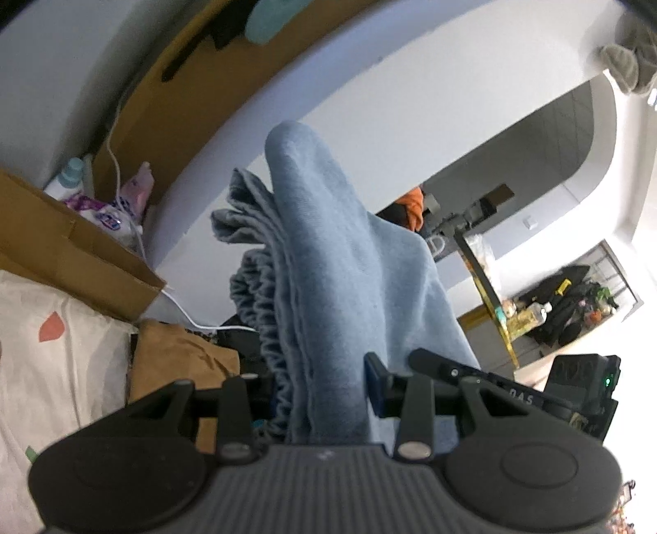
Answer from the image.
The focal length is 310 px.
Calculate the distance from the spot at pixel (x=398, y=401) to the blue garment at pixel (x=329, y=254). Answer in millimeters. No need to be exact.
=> My estimate is 61 millimetres.
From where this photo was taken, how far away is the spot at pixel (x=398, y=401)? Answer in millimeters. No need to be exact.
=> 95 millimetres.
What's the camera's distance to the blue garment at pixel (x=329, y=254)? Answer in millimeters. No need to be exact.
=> About 121 millimetres.
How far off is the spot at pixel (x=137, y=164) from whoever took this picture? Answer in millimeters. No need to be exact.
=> The camera is 667 millimetres from the spot at pixel (x=137, y=164).
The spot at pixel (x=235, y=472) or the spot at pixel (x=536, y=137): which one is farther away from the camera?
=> Probably the spot at pixel (x=536, y=137).
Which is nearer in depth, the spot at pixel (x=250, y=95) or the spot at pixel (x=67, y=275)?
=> The spot at pixel (x=67, y=275) is the nearer one.
